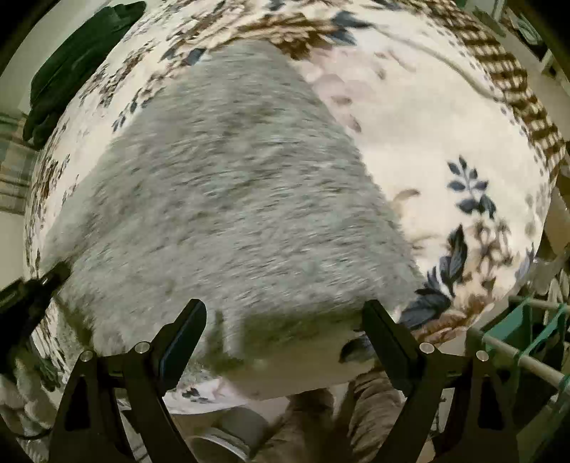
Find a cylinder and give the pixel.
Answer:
(228, 437)

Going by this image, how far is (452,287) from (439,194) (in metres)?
0.09

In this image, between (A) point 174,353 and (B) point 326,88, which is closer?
(A) point 174,353

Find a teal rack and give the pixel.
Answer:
[527, 338]

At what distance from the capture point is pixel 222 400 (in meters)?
0.23

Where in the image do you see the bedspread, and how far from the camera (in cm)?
[445, 142], 16.4 cm

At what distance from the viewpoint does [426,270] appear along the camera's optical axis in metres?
0.17

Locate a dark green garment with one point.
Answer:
[71, 67]

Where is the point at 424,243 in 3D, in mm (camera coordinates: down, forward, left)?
(1, 171, -131)

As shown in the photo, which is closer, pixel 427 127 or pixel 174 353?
pixel 174 353

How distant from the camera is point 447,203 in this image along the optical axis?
0.539ft

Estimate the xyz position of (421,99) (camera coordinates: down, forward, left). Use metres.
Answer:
(-0.152, 0.162, -0.150)

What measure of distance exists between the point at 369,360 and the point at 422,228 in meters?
0.14

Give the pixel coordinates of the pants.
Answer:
(228, 199)

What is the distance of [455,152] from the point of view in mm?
162

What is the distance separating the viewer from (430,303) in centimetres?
16.5

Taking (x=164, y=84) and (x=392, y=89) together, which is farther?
(x=164, y=84)

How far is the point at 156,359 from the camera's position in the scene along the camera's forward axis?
6.2 centimetres

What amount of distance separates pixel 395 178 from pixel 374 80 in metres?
0.11

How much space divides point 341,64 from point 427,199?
0.550 ft

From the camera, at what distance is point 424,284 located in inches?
6.68

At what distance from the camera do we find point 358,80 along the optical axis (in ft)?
0.56
